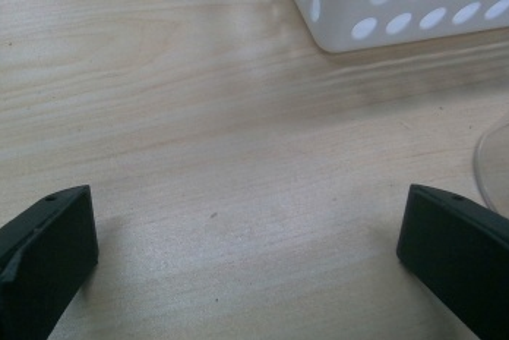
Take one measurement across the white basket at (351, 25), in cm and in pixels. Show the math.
True size ≈ 8.2 cm
Opposite edges: (309, 26), (502, 26)
Apparent size = 502 − 309 = 193 px
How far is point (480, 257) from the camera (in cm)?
6.3
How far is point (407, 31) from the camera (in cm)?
12.4
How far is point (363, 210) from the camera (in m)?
0.10
